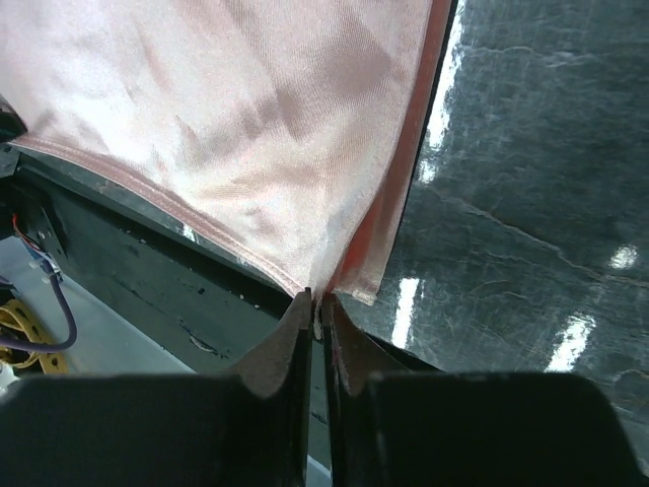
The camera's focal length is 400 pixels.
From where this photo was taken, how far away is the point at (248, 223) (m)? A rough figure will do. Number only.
0.17
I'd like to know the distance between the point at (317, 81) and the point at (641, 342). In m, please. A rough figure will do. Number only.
0.12
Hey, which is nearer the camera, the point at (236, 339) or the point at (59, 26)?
point at (59, 26)
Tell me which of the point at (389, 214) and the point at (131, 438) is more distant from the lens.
point at (389, 214)
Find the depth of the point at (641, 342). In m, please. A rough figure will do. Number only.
0.10
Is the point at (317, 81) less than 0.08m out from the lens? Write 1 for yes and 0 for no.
0
